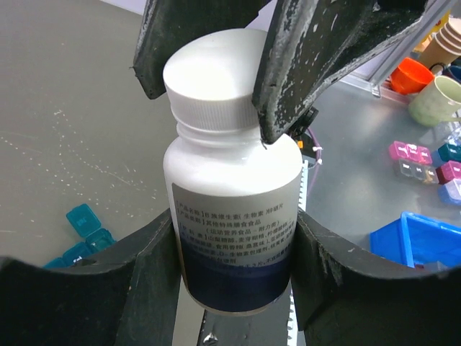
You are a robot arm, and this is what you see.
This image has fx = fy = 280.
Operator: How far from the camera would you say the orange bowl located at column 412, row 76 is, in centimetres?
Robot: 72.4
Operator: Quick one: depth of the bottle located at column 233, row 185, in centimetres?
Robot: 8.5
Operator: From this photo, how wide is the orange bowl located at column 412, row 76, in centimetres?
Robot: 8.0
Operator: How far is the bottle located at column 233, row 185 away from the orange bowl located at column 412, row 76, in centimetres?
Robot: 83.0
